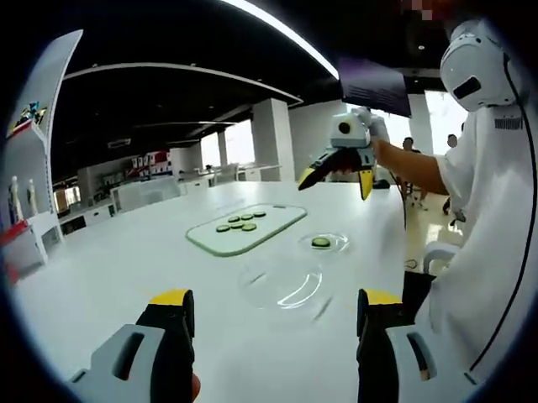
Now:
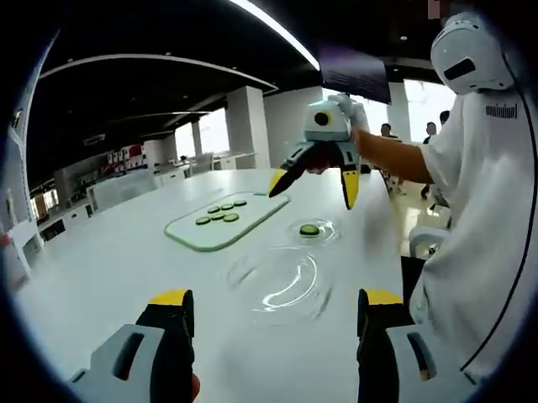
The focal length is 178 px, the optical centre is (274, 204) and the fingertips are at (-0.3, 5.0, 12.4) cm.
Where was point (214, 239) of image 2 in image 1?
[232, 246]
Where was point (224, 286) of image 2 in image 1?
[235, 290]
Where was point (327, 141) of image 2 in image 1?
[349, 147]
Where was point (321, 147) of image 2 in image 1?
[344, 153]
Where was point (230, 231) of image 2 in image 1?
[248, 239]
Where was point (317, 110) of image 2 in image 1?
[340, 120]
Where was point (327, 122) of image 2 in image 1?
[349, 131]
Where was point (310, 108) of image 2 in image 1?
[335, 118]
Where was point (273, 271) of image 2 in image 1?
[281, 277]
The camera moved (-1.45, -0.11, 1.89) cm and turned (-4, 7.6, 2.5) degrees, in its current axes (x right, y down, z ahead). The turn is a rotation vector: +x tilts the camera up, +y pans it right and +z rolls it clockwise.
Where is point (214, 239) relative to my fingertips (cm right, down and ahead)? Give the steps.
Match in image 1: (232, 246)
Lens distortion: small
Without the rotation = (232, 246) rotated by (4, -7.6, -2.5) degrees = (209, 237)
Shift in x = 209 - 214 = -5 px, too small to triangulate
Depth by eye ≈ 28.1 cm
Right of the camera ≈ -9.9 cm
Down from the camera ≈ 5.8 cm
Offset = (right, down, depth) - fingertips = (-9.9, 5.8, 28.1) - (-0.3, 5.0, 12.4) = (-9.6, 0.8, 15.7) cm
Between the fingers? no
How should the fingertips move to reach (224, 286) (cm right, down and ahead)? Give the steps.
Match in image 1: (235, 290)
Lens distortion: too large to triangulate
Depth by eye ≈ 18.4 cm
Right of the camera ≈ -5.7 cm
Down from the camera ≈ 9.4 cm
Offset = (right, down, depth) - fingertips = (-5.7, 9.4, 18.4) - (-0.3, 5.0, 12.4) = (-5.4, 4.4, 6.0) cm
Between the fingers? no
